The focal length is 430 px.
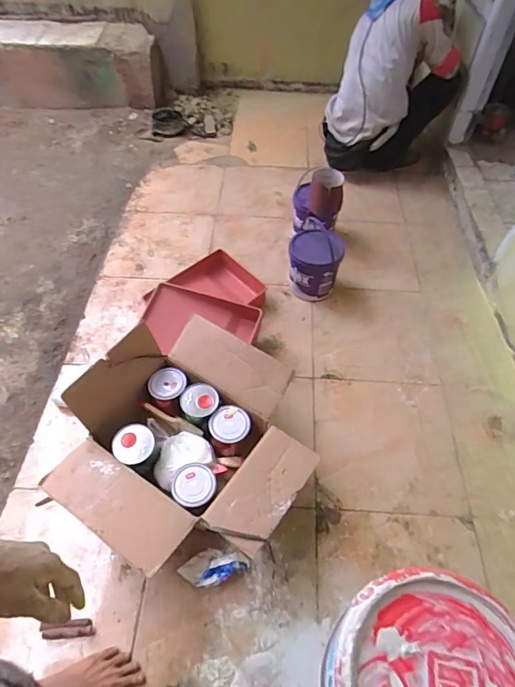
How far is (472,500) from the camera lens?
3.796ft

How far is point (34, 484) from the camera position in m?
1.172

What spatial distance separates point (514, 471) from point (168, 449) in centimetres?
95.4

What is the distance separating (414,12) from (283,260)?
1021mm

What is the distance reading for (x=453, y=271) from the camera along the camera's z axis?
1.698 meters

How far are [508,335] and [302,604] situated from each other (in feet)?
3.525

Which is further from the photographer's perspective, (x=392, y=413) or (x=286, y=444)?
(x=392, y=413)

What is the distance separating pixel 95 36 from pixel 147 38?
0.272 metres

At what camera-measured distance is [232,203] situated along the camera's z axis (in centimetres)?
193.2

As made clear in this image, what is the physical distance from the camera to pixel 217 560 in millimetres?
1010

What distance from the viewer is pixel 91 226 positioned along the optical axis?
184.3 cm

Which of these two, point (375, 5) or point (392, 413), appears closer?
point (392, 413)

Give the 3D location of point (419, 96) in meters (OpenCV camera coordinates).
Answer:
(0.698, -1.061, 1.867)

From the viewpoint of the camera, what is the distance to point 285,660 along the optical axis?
93.4 cm

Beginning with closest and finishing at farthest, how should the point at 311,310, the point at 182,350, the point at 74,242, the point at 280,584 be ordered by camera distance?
the point at 280,584 → the point at 182,350 → the point at 311,310 → the point at 74,242

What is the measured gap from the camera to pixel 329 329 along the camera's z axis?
4.915 feet

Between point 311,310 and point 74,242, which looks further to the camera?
point 74,242

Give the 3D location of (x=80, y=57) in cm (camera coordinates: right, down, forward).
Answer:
(-92.7, -150.1, 227.8)

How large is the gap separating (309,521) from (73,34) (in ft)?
8.466

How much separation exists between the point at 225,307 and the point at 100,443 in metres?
0.557

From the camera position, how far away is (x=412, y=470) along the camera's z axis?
3.919 ft

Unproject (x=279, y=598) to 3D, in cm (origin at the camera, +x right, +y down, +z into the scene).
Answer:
(5.1, 59.0, 100.8)

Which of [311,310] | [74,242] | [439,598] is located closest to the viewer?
[439,598]
